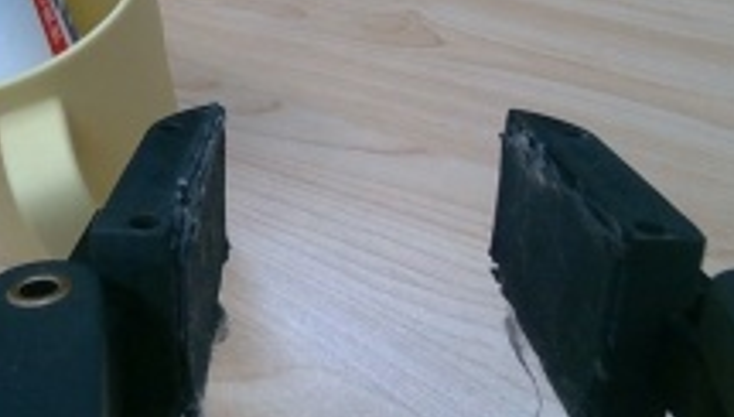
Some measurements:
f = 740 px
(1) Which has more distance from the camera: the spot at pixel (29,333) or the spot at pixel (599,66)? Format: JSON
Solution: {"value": "spot at pixel (599,66)"}
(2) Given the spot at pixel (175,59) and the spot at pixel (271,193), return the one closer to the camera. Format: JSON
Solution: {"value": "spot at pixel (271,193)"}
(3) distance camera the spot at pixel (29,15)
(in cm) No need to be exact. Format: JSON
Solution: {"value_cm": 20}
